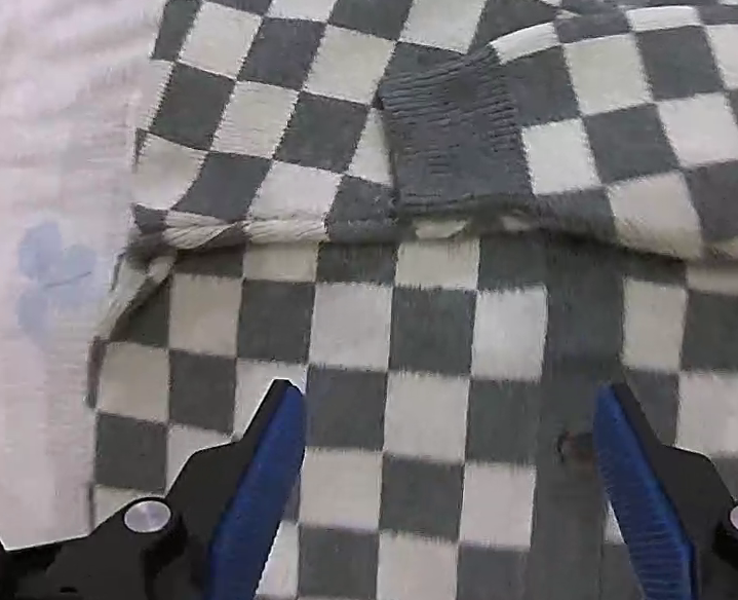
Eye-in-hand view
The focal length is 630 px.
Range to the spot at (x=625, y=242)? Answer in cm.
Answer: The spot at (x=625, y=242) sits 31.1 centimetres from the camera.
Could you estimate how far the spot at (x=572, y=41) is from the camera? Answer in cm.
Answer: In camera coordinates, the spot at (x=572, y=41) has a depth of 32.8 centimetres.
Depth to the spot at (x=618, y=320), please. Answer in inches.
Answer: Looking through the camera, the spot at (x=618, y=320) is about 12.6 inches away.
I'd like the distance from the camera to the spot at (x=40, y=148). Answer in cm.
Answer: In camera coordinates, the spot at (x=40, y=148) has a depth of 42.7 centimetres.
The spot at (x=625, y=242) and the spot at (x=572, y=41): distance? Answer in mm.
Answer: Measured in 3D, the distance from the spot at (x=625, y=242) to the spot at (x=572, y=41) is 122 millimetres.
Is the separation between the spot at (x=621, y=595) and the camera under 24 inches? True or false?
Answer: true
